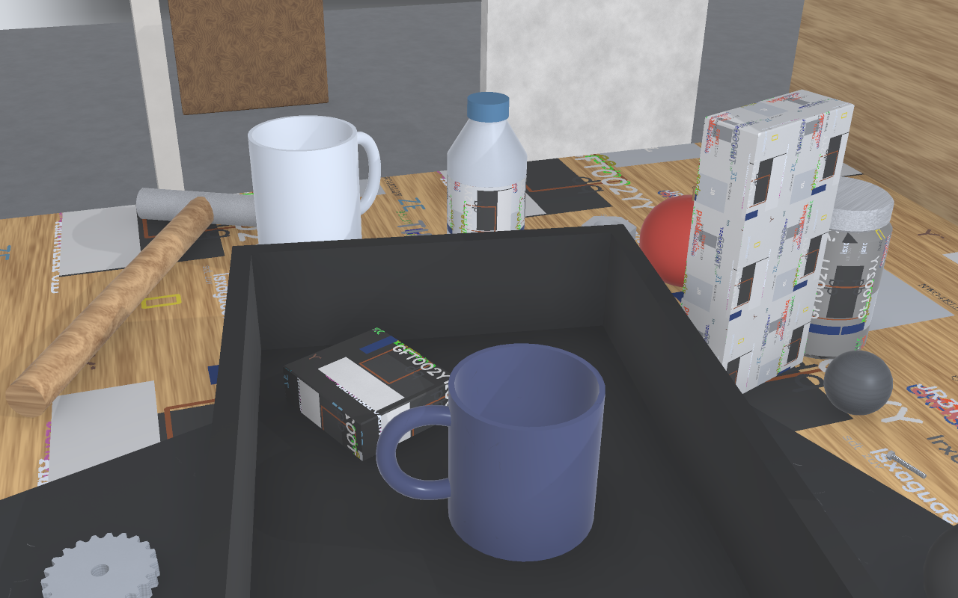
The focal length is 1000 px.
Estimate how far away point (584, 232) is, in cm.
66.7
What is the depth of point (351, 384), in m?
0.585
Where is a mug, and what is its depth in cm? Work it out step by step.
Position in the image: (512, 466)
Endpoints: (378, 439), (599, 459)
Span in the image = √((599 - 378)² + (459 - 439)²) = 222 px
Actual span ≈ 10.8 cm
Distance = focal length · actual span / span in the image = 1000 · 10.8 / 222 = 48.6 cm
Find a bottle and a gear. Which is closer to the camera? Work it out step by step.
Bottle: pixel (486, 170), depth ≈ 70.7 cm
Gear: pixel (103, 569), depth ≈ 48.4 cm
Depths: 48.4 < 70.7
Closer to the camera: gear
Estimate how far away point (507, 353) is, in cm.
52.4
